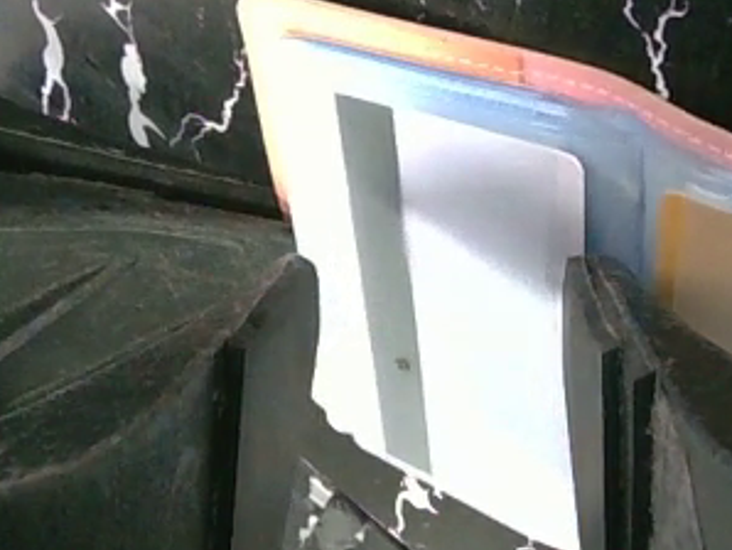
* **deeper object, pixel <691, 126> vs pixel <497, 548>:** pixel <497, 548>
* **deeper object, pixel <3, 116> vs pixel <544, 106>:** pixel <3, 116>
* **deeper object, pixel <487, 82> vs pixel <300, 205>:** pixel <300, 205>
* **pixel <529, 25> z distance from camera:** 14.1 cm
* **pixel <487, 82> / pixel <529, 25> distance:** 1.1 cm
